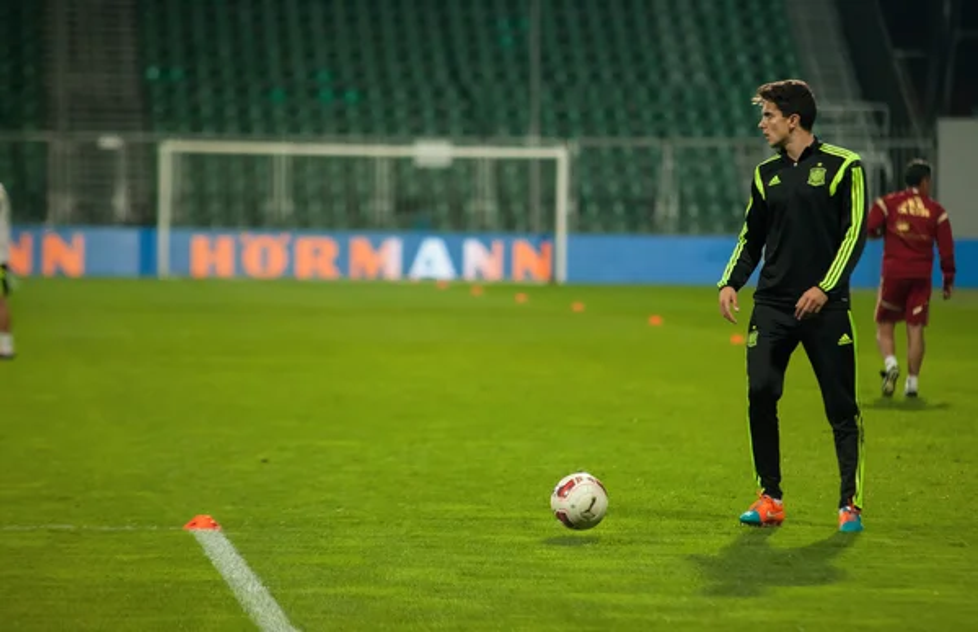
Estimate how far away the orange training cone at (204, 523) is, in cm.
1696.9
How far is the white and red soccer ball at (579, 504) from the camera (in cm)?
1653.1
